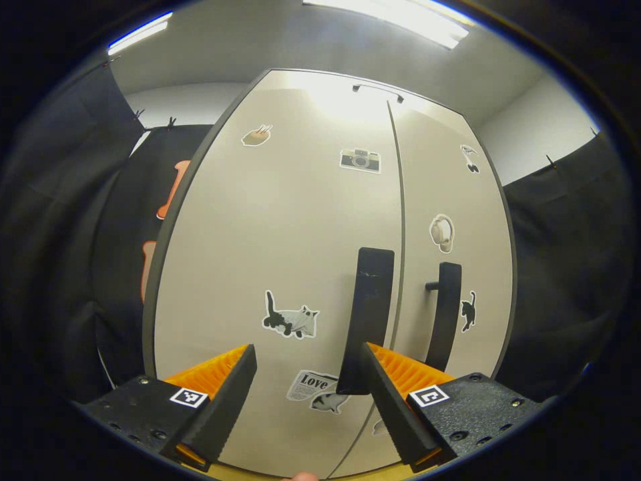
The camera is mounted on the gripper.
**Question:** The surface at <250, 175> or the surface at <459, 292>: which one is farther away from the camera?
**Answer:** The more distant is the surface at <250, 175>.

**Question:** Need depth of the surface at <286, 321> from the camera.
**Answer:** Depth: 186 mm.

**Question:** I want the one farther from the camera, the surface at <337, 347> or the surface at <234, 168>.
**Answer:** The surface at <234, 168> is further.

**Question:** Determine whether the surface at <461, 358> is positioned at a distance of less than 100 mm from the camera. Return a boolean.
**Answer:** false

**Question:** What's the distance to the surface at <332, 269> from the camera position?
**Answer:** 207 mm, roughly.

